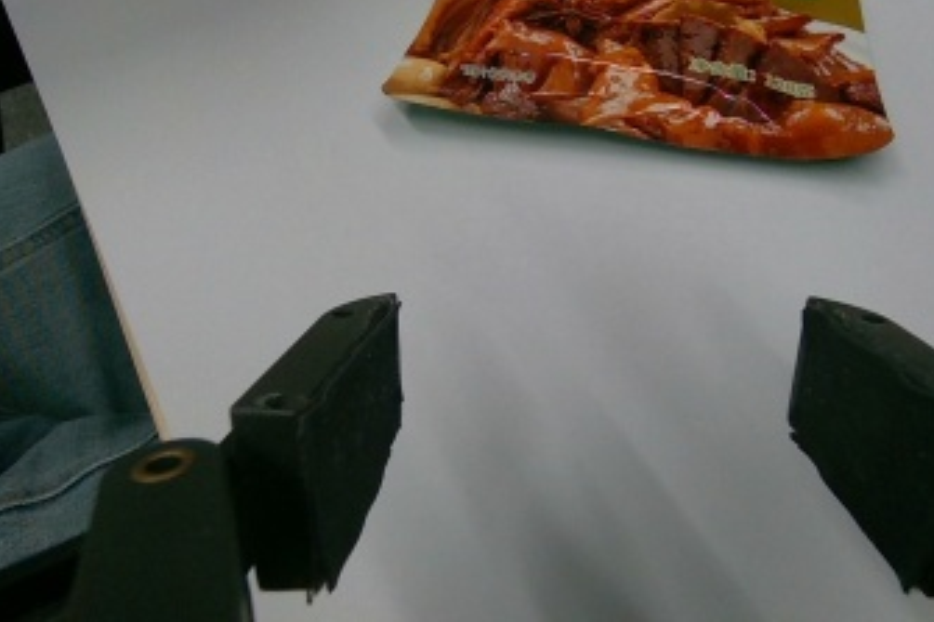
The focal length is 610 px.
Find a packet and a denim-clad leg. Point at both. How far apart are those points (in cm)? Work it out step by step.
Packet: pixel (678, 48), depth ≈ 20.8 cm
Denim-clad leg: pixel (48, 408), depth ≈ 32.4 cm
Gap in the image plane ≈ 34.5 cm
Depth gap = 32.4 - 20.8 = 11.6 cm
Straight-line distance = sqrt(gap in the image plane^2 + depth gap^2) = sqrt(34.5^2 + 11.6^2) = 36.4 cm
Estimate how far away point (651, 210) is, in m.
0.185
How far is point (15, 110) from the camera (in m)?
1.074
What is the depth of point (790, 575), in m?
0.128
